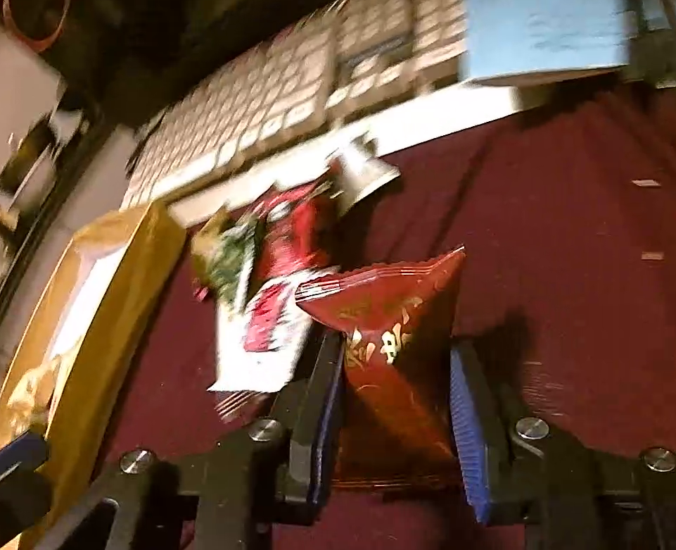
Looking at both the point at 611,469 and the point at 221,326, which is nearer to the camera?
the point at 611,469

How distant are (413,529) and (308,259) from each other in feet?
0.387

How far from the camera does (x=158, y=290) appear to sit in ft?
1.007

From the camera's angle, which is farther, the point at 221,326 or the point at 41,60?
the point at 41,60

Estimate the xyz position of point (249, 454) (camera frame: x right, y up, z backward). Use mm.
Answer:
(-17, -34, -76)

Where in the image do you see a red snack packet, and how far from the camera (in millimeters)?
(397, 351), 104 millimeters

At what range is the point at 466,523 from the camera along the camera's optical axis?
0.111 m

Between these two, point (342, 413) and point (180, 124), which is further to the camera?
point (180, 124)

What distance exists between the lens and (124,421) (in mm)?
255

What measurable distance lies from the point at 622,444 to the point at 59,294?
0.529 meters

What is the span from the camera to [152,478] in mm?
70

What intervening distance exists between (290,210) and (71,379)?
19.1cm

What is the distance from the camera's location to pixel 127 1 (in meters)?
0.331

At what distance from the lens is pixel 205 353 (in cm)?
23.6

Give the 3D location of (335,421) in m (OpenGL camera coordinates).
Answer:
(-0.001, -0.033, -0.095)

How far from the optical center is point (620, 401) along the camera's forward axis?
0.102 metres

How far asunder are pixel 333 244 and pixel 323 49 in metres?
0.172

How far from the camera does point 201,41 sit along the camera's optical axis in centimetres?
37.1
